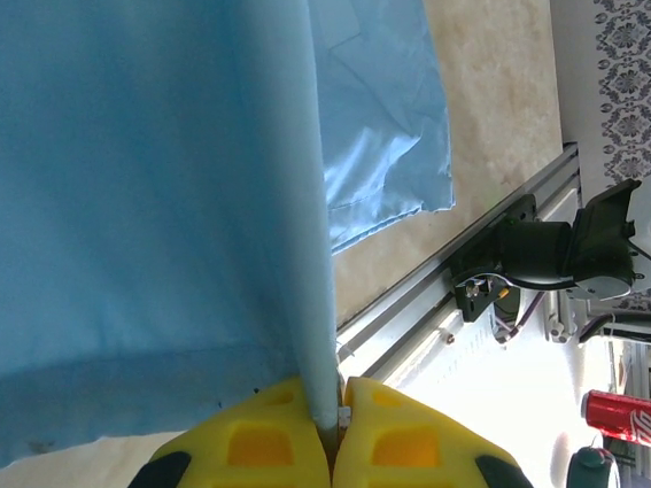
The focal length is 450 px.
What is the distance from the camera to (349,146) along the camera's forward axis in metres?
0.247

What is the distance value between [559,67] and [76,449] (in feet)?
2.374

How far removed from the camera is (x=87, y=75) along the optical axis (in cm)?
17.0

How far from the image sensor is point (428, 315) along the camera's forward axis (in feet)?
1.251

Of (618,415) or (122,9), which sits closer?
(122,9)

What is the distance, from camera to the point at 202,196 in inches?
7.59

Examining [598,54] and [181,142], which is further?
[598,54]

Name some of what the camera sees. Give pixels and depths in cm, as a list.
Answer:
- red can (626, 418): 68.9 cm

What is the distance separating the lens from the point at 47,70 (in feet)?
0.533

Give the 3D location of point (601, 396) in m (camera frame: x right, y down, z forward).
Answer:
(0.450, 0.249, 0.727)

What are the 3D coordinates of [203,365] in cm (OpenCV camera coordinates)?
(-5.3, 5.3, 19.7)

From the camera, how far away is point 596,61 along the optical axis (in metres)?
0.615

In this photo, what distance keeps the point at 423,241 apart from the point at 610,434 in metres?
0.595

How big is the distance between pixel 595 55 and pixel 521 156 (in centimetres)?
23.4

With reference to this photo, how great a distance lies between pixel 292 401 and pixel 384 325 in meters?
0.262

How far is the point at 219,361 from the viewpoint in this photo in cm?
19.9

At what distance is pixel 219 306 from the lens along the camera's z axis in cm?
19.9

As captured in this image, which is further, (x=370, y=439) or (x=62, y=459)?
(x=62, y=459)
